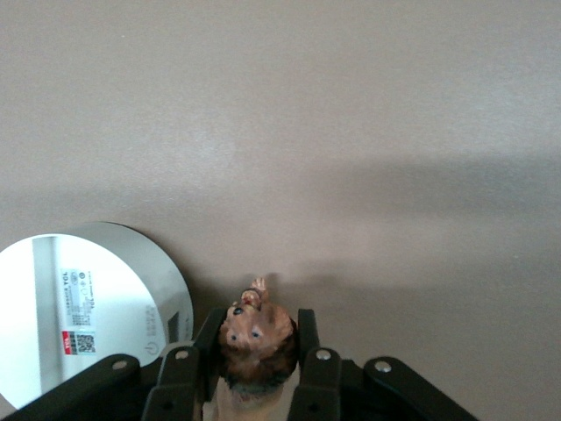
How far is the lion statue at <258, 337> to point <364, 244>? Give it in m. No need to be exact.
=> 0.09 meters
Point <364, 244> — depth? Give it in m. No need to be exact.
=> 0.19 meters
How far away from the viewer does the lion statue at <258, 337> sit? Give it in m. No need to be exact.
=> 0.12 meters
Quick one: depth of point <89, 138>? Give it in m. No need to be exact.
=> 0.20 meters
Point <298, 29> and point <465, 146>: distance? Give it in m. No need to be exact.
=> 0.11 meters
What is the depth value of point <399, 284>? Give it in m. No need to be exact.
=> 0.19 meters
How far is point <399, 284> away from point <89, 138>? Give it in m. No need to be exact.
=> 0.20 meters
